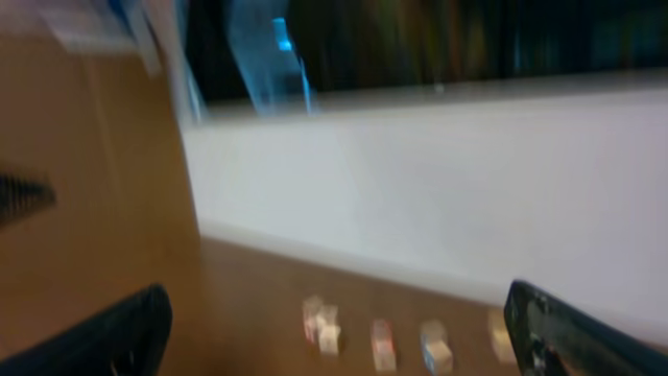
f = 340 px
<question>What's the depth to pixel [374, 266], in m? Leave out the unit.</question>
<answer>0.748</answer>
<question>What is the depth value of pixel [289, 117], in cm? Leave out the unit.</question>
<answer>80.8</answer>
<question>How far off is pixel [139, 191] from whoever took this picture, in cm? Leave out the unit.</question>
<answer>94.5</answer>
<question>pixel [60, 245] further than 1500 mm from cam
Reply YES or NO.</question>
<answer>NO</answer>
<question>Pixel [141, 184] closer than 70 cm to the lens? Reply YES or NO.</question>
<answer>NO</answer>
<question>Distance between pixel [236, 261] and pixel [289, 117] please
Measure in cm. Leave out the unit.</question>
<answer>37.4</answer>
